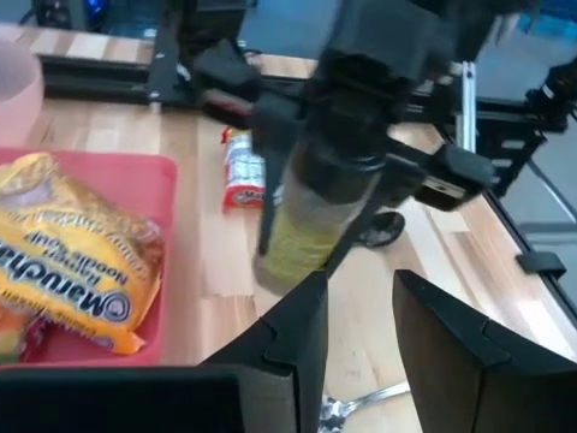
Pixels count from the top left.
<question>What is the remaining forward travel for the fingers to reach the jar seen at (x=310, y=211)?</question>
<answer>0.079 m</answer>
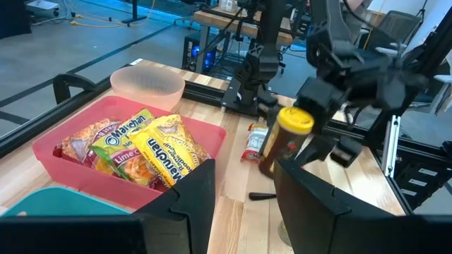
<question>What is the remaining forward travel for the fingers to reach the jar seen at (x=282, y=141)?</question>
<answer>0.195 m</answer>
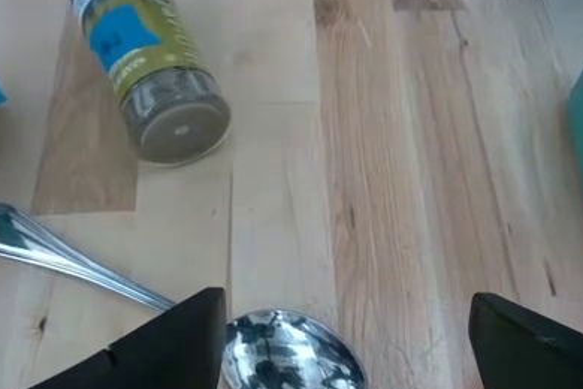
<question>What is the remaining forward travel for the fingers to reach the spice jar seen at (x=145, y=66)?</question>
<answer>0.107 m</answer>
